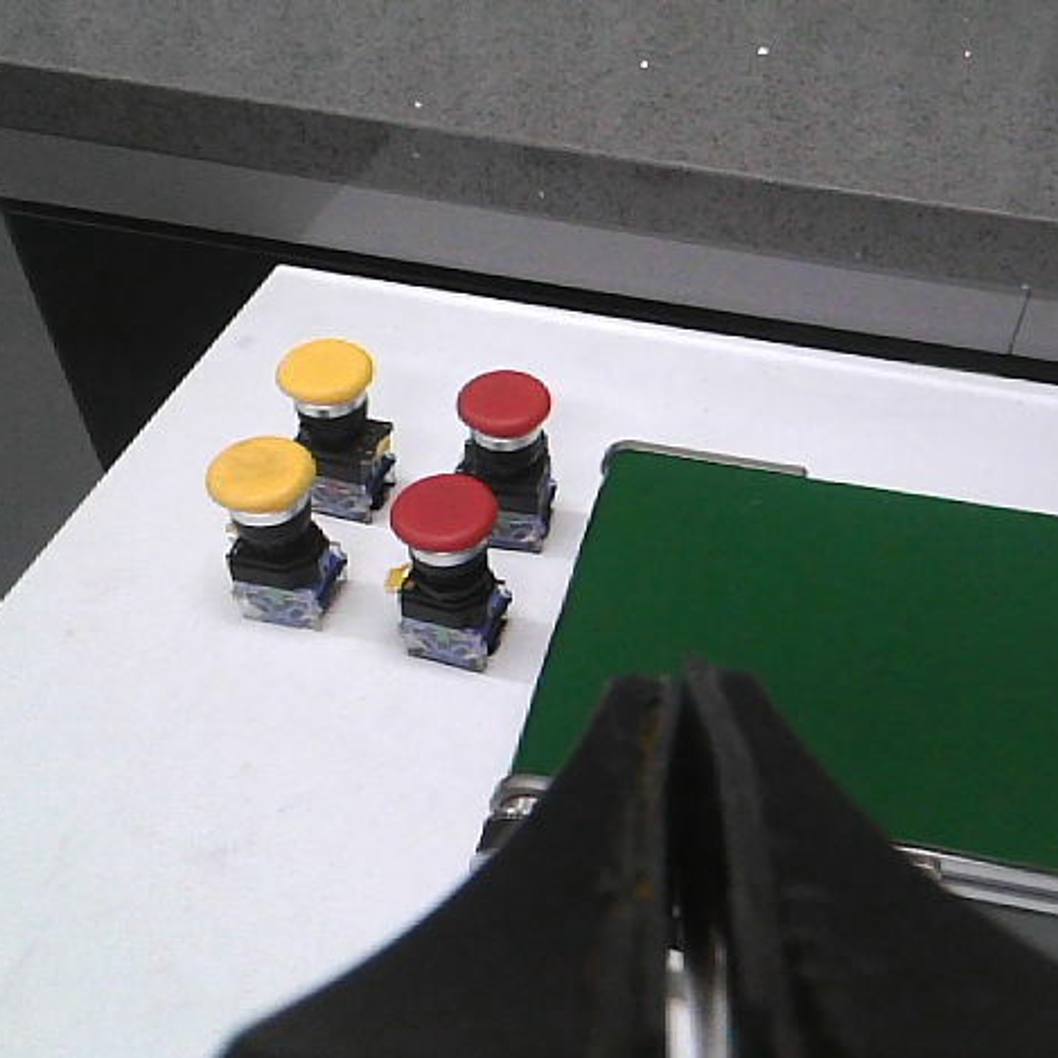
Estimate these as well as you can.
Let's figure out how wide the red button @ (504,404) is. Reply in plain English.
A gripper closing on the red button @ (504,404) needs an opening of about 1.4 inches.

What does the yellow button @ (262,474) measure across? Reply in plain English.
Side to side, the width of the yellow button @ (262,474) is about 1.5 inches.

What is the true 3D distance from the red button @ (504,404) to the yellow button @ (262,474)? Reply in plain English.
The 3D distance between the red button @ (504,404) and the yellow button @ (262,474) comes to 3.7 inches.

